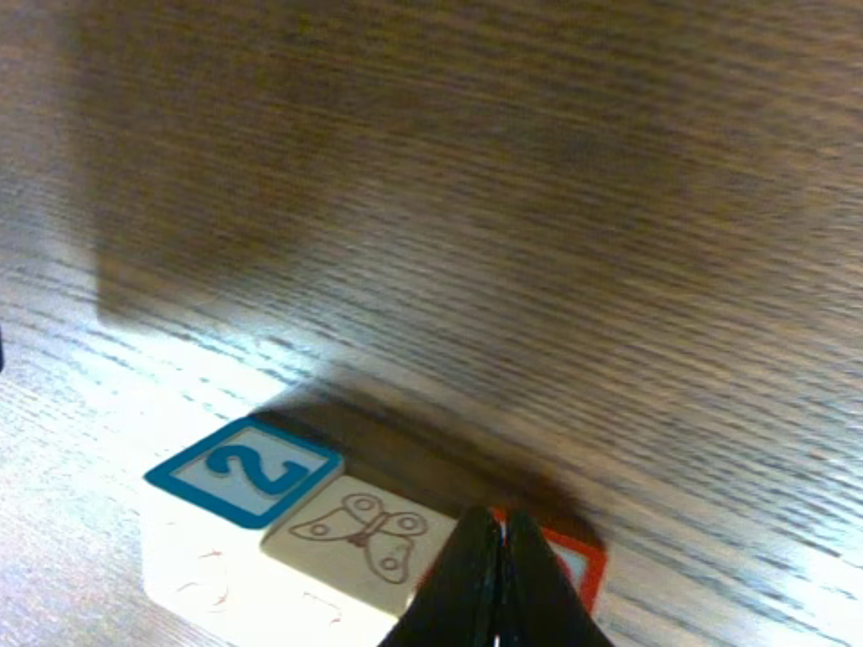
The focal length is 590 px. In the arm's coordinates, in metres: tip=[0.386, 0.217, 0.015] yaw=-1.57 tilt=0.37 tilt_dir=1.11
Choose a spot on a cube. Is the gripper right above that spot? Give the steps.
Cube: at (353, 549)
Going straight down, the gripper lands at: (534, 465)
Error right in the picture ≈ -0.029 m
Error up in the picture ≈ -0.012 m
Picture right, in the arm's axes = (cos(yaw), sin(yaw)) = (cos(-1.57), sin(-1.57)) = (0.001, -1.000)
Picture up, in the arm's axes = (-sin(yaw), cos(yaw)) = (1.000, 0.001)
Move = error right × picture right + error up × picture up = -0.029 × (0.001, -1.000) + (-0.012) × (1.000, 0.001) = (-0.012, 0.029) m
Goal = tip + move = (0.386, 0.217) + (-0.012, 0.029) = (0.374, 0.246) m
Length of the move = √((-0.012)² + 0.029²) = 0.031 m
Lined up (within 0.02 m)? 0.031 ≥ 0.02, so no
